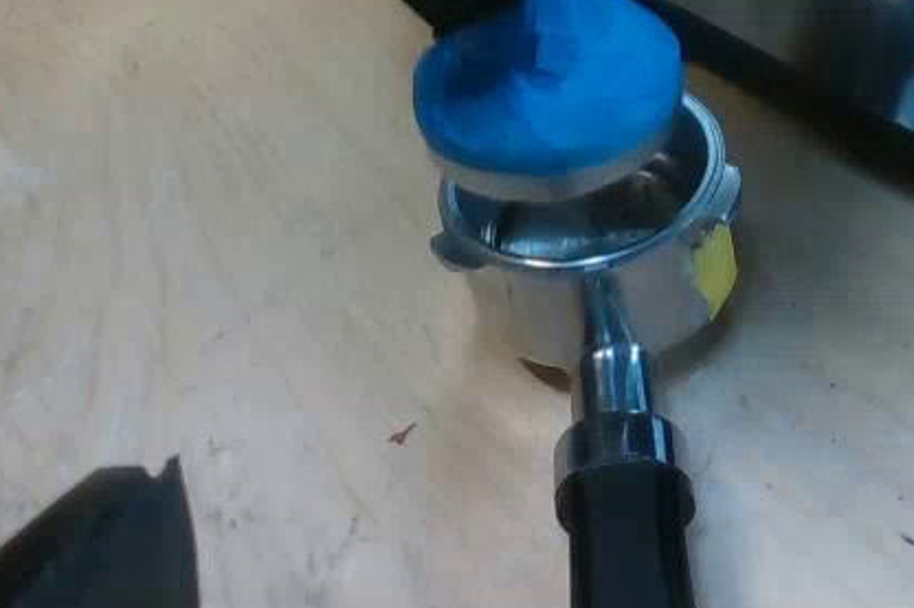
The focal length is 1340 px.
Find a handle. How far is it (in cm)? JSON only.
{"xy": [622, 510], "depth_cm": 23.6}
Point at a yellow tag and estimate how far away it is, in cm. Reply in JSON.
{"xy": [715, 257], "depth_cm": 26.6}
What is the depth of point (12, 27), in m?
0.395
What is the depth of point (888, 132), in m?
0.296
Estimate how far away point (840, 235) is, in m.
0.302
